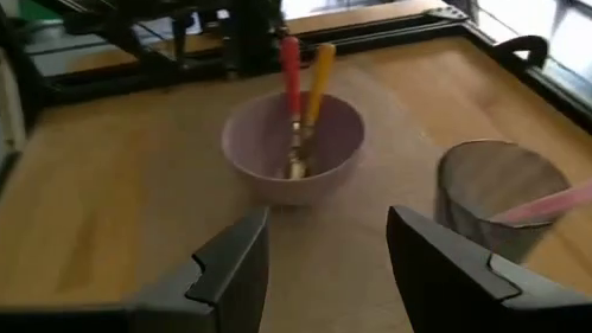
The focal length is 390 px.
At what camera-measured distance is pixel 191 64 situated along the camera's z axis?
2.127 ft

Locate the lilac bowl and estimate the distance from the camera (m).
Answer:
(261, 145), 0.459 m

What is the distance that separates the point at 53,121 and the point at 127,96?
4.65 inches

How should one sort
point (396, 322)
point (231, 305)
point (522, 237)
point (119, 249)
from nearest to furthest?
point (231, 305) < point (522, 237) < point (396, 322) < point (119, 249)

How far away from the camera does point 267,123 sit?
1.502 feet

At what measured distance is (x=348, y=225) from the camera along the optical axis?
0.406 meters

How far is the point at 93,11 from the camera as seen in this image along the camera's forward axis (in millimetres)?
454

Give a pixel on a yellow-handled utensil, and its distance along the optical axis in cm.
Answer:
(319,77), 44.0 cm

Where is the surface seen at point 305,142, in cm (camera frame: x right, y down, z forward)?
(1.1, -2.7, 44.1)

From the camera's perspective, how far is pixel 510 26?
8.519ft

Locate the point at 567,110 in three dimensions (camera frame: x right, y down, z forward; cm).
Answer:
(36.6, -7.5, 51.5)

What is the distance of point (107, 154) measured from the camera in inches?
20.82

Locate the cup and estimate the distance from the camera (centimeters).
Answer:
(501, 197), 31.0 centimeters

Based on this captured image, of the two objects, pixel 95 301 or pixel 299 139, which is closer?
pixel 95 301

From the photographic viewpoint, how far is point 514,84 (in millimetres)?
578

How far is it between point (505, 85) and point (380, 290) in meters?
0.406

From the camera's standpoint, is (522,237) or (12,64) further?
(12,64)

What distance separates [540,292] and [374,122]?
48.5 cm

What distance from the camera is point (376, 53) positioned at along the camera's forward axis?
26.81 inches

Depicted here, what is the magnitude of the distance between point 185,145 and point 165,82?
7.13 inches
